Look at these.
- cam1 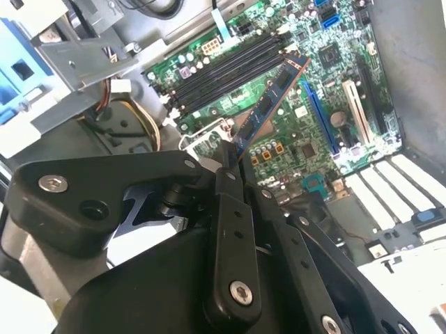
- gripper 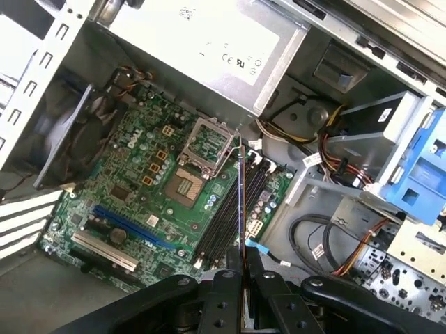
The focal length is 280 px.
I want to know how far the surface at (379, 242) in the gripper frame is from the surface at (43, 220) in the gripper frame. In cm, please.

41.3 centimetres

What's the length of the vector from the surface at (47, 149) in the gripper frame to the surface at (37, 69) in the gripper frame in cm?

5.7 centimetres

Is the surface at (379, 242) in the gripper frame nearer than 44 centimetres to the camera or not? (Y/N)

Y

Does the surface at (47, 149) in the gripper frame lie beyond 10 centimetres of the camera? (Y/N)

Y

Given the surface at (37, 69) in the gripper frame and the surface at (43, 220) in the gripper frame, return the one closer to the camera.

the surface at (37, 69) in the gripper frame

